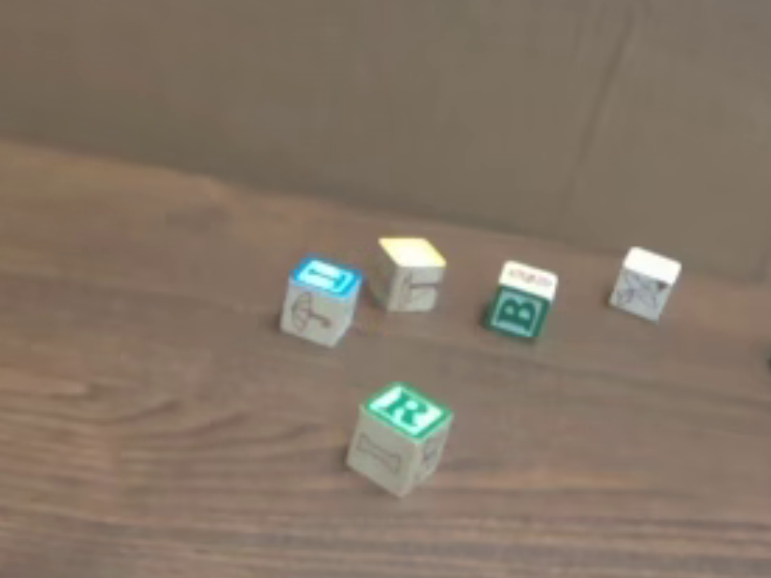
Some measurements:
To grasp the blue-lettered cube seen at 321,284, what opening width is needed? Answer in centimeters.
approximately 3.5cm
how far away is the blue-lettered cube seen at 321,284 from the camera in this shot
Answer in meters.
approximately 0.450m
